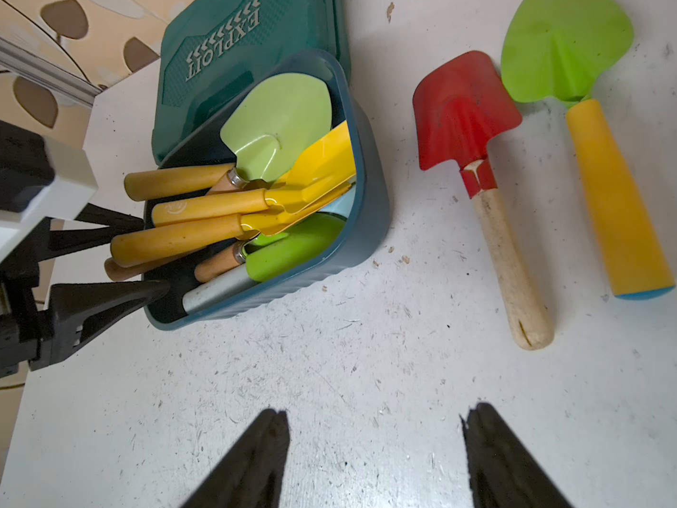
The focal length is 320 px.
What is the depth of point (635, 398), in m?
0.167
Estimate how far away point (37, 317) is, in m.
0.205
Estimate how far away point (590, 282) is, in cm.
18.5
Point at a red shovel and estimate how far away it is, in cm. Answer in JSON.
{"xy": [464, 108], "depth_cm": 21.5}
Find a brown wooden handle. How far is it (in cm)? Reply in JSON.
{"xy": [528, 319], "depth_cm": 17.8}
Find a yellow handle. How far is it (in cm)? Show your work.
Position in the image: (636, 265)
Edges: (575, 105), (645, 292)
Span in the image = √((645 - 575)² + (292 - 105)²) = 200 px
Physical span ≈ 10.0 cm
Distance = focal length · physical span / span in the image = 320 · 10.0 / 200 = 16.0 cm
